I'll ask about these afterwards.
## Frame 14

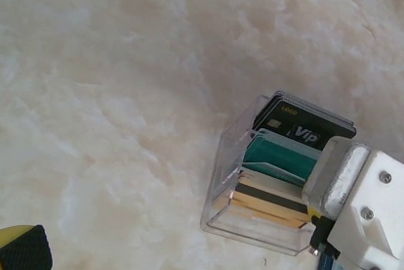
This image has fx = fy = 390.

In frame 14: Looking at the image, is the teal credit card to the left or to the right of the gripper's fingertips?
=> right
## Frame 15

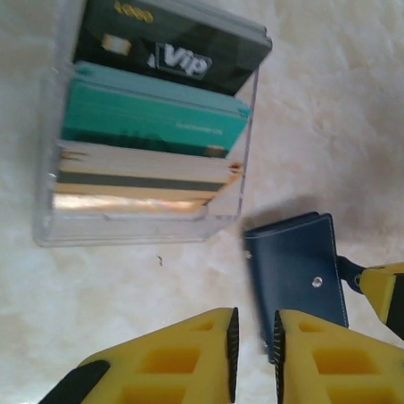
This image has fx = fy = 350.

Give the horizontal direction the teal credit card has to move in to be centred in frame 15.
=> right
